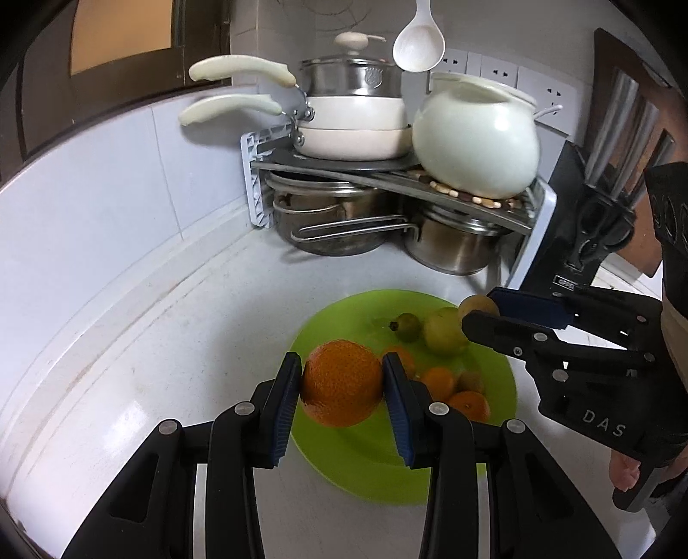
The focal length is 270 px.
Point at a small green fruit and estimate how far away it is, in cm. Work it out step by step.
Location: (406, 327)
Edge pixels: (396, 337), (418, 318)
Apparent size = √((418 − 396)² + (337 − 318)²) = 29 px
Real size ≈ 2.8 cm
Distance = focal length × real size / apparent size = 270 × 2.8 / 29 = 26.1 cm
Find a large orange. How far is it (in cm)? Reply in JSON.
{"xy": [342, 387], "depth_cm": 9.9}
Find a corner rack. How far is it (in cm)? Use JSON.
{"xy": [387, 177], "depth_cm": 28.0}
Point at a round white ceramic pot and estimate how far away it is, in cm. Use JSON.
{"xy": [477, 146], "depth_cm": 19.9}
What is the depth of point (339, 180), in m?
0.30
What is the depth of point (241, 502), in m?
0.04
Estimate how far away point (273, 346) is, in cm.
26.5
